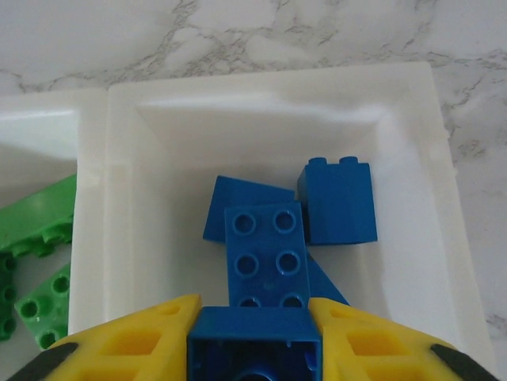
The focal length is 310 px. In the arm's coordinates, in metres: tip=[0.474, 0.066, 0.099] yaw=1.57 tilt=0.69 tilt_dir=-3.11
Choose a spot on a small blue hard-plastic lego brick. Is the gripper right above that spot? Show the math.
Small blue hard-plastic lego brick: at (234, 343)
Where the gripper would land: (255, 313)
Offset right in the image ≈ -0.004 m
Offset up in the image ≈ -0.005 m
Image right, in the arm's axes = (cos(yaw), sin(yaw)) = (cos(1.57), sin(1.57)) = (0.001, 1.000)
Image up, in the arm's axes = (-sin(yaw), cos(yaw)) = (-1.000, 0.001)
Move = offset right × image right + offset up × image up = -0.004 × (0.001, 1.000) + (-0.005) × (-1.000, 0.001) = (0.005, -0.004) m
Target = tip + move = (0.474, 0.066) + (0.005, -0.004) = (0.479, 0.062) m
Distance to move = √(0.005² + (-0.004)²) = 0.006 m
Lined up (within 0.02 m)? 0.006 < 0.02, so yes
